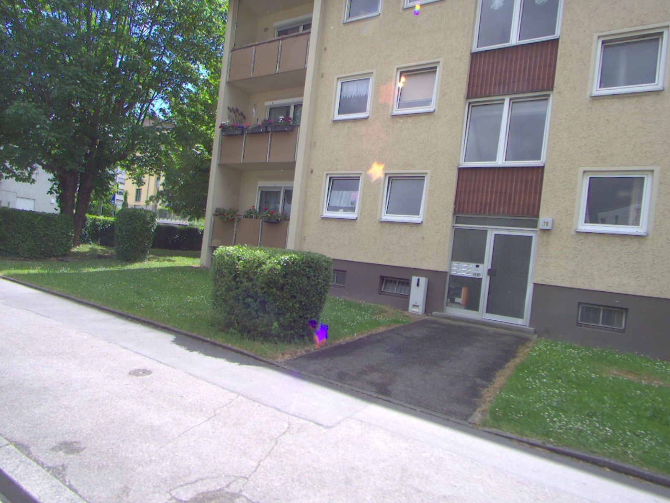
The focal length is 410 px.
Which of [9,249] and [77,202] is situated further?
[77,202]

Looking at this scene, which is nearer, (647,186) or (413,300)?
(647,186)

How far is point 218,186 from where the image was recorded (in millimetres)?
14494

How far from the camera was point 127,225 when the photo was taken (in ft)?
41.6

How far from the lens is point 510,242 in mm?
9629

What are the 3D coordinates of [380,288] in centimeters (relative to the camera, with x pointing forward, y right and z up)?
(1111, 123, -96)

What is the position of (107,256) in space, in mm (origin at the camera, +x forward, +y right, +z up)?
(14635, -8071, -172)

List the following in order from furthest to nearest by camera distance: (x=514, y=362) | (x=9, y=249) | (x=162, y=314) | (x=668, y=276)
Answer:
(x=9, y=249)
(x=668, y=276)
(x=162, y=314)
(x=514, y=362)

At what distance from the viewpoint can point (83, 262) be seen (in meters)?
12.8

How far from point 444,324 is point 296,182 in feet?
19.9

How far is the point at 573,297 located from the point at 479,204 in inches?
112

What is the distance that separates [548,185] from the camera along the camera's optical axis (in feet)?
30.0

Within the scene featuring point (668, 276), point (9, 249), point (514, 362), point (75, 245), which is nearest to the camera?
point (514, 362)

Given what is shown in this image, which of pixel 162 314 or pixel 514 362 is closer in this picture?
pixel 514 362

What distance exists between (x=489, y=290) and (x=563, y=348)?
2.43m

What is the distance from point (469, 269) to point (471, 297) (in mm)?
665

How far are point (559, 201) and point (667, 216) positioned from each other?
1874mm

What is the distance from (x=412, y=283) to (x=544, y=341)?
3319 millimetres

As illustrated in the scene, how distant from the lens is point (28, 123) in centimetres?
1172

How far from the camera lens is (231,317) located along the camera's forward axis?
233 inches

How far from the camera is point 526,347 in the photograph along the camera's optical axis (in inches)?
295

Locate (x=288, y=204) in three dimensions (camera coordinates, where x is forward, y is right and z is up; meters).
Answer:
(14.59, -1.62, 1.59)

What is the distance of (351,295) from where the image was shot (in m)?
11.5
